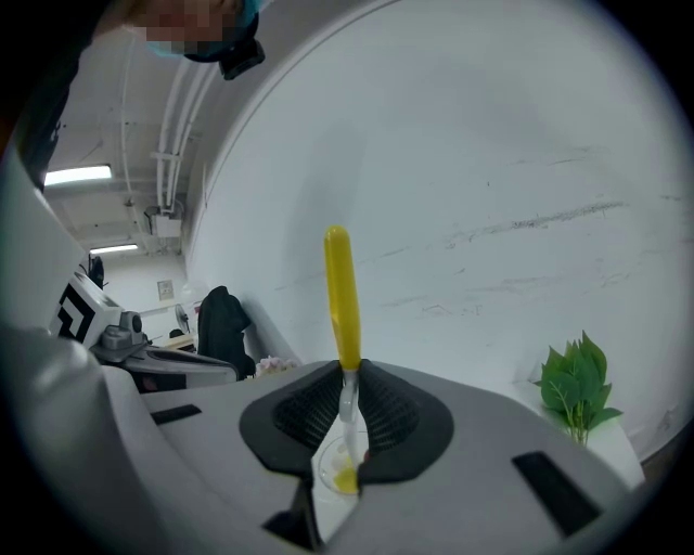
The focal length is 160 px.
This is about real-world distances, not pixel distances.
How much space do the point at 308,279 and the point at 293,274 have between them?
0.081m

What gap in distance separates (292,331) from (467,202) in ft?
2.251

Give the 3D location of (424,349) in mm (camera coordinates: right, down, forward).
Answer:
(168, 160, 335)

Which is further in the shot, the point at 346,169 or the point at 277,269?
the point at 277,269

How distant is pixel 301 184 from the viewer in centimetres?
49.0

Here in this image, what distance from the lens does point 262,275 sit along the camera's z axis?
69.9 cm

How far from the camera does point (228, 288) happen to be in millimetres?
1052

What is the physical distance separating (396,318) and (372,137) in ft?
1.491

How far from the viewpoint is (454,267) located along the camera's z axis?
11.24 inches

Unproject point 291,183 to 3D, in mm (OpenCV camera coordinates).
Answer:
(-213, -342, 520)

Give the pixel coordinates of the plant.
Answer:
[578,386]

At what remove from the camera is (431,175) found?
28.2cm

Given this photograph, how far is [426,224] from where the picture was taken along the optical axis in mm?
306

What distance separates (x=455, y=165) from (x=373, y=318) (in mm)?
388

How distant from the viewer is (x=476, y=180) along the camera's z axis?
0.236 metres

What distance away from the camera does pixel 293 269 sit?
562mm

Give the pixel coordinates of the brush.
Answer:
(342, 298)

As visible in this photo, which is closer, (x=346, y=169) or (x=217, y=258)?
(x=346, y=169)

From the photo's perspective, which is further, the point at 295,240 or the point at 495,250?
the point at 295,240
